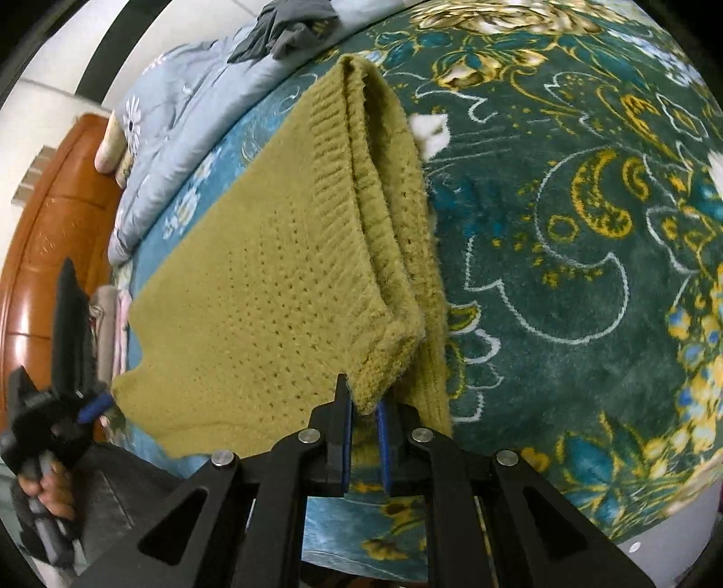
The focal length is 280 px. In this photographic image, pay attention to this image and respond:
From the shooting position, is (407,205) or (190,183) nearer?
(407,205)

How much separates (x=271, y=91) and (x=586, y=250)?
1.543 ft

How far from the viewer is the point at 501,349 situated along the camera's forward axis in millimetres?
124

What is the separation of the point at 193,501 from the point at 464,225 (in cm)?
16.9

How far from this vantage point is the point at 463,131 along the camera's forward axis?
0.149 metres

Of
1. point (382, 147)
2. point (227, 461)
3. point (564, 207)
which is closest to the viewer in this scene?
point (227, 461)

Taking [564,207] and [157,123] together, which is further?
[157,123]

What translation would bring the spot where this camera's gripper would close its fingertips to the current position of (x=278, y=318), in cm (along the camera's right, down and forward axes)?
(-5.1, -3.1, 3.4)

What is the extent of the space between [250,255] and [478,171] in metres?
0.162

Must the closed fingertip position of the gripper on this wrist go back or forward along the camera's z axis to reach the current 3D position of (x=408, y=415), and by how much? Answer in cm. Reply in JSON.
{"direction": "back", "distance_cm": 3.8}

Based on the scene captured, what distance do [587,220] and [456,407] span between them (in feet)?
0.403

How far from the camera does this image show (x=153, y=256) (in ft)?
1.518

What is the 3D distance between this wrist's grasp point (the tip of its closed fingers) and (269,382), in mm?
70

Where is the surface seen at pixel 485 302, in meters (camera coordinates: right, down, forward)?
(0.064, -0.004, 0.131)

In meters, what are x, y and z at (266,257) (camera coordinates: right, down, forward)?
(-0.062, -0.035, 0.173)

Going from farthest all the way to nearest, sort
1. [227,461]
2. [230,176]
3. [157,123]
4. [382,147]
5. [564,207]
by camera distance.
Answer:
[157,123]
[230,176]
[382,147]
[564,207]
[227,461]

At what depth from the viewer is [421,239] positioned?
134 millimetres

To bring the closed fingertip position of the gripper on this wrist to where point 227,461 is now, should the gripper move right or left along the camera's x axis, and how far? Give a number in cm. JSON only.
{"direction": "left", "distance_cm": 3.8}

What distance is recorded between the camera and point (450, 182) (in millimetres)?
151

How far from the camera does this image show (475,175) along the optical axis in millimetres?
142

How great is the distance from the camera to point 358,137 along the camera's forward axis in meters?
0.134

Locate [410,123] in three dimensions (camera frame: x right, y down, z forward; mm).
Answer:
(38, -142, 173)

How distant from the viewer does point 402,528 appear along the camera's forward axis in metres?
0.133

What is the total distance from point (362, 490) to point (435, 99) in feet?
0.944

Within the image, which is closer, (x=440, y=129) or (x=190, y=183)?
(x=440, y=129)

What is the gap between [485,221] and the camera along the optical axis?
13.5 cm

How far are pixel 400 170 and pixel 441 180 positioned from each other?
0.106ft
